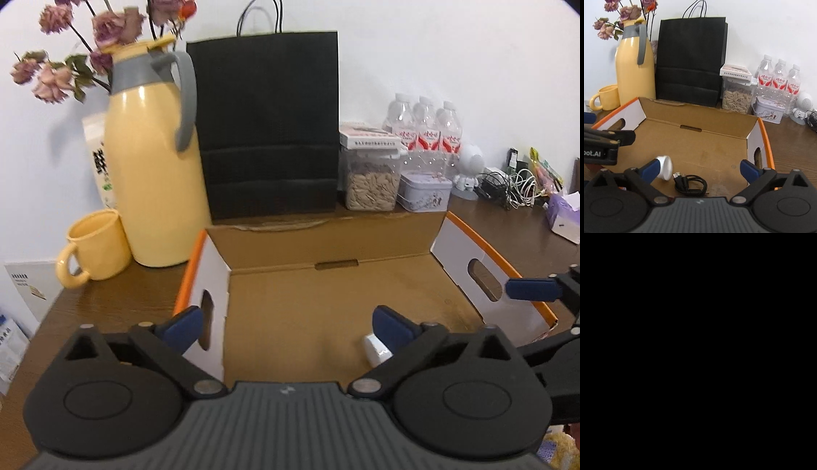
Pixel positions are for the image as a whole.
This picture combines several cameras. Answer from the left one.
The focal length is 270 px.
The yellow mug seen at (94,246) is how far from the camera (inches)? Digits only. 12.3
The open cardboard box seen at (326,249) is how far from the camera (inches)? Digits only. 13.5
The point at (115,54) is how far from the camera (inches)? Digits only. 9.1
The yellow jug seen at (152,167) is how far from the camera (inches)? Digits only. 11.6
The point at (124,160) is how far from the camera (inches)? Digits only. 11.1
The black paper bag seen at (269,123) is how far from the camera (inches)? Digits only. 16.4
